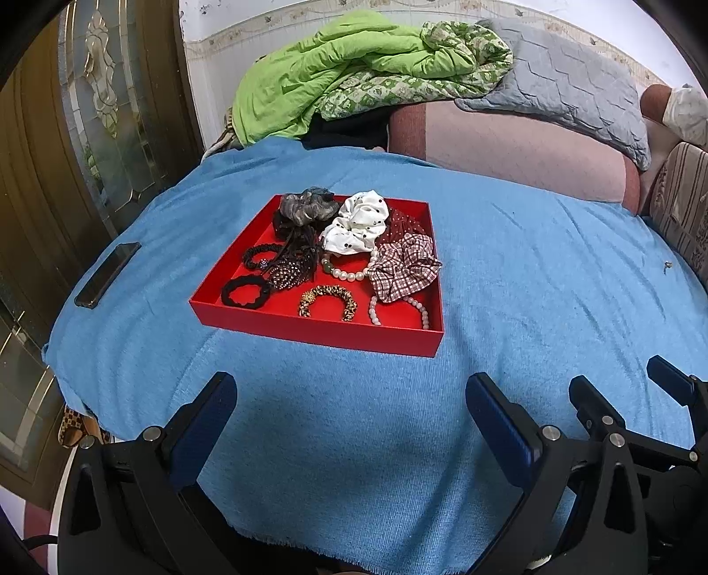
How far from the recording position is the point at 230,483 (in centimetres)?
15.3

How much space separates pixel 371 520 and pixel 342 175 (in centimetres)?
56.0

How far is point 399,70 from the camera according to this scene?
51.5 cm

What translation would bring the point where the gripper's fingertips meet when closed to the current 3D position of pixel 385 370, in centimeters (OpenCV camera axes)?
(2.7, 2.7, 8.9)

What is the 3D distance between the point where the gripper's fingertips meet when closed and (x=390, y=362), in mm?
102

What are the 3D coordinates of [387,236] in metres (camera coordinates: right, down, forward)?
(0.042, -0.071, 0.317)

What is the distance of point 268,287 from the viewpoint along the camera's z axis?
0.903 ft

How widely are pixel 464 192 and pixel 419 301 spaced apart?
331 millimetres

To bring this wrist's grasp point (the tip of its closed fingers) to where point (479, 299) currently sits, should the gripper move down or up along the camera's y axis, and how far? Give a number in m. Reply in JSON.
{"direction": "up", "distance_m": 0.031}

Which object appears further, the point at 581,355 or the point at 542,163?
the point at 542,163

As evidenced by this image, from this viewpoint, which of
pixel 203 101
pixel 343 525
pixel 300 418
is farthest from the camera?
pixel 203 101

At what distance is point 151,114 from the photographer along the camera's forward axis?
65.3 centimetres

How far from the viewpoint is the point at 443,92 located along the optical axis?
1.679ft

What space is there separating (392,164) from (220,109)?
0.935 metres

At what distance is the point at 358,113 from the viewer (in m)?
0.613

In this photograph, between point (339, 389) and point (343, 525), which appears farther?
point (339, 389)

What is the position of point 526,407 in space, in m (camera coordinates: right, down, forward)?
(0.146, 0.093, 0.179)

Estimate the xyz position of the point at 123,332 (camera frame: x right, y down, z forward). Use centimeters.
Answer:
(-28.6, 4.6, 24.8)

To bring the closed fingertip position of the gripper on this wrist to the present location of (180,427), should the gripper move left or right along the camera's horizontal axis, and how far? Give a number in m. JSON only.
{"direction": "left", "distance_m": 0.054}

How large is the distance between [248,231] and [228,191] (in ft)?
0.798

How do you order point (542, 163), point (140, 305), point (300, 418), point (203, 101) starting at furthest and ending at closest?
point (203, 101) > point (542, 163) > point (140, 305) > point (300, 418)

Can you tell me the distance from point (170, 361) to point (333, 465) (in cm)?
18.8

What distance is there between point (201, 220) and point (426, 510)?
515 millimetres

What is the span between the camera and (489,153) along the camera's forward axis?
548mm

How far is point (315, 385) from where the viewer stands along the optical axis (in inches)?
8.37

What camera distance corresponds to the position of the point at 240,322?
237 mm
